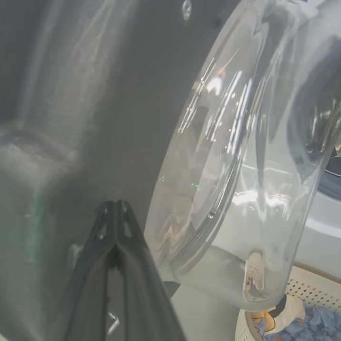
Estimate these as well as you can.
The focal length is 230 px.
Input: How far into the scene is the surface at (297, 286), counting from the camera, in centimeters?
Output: 59.0 centimeters.
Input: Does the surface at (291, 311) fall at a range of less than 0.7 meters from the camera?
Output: Yes.
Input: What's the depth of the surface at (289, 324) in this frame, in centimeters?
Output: 50.3 centimeters.
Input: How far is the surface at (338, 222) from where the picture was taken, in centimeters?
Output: 54.2 centimeters.
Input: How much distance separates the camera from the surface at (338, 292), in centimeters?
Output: 56.7 centimeters.
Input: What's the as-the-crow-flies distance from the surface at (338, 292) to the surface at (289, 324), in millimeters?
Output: 149 millimeters.
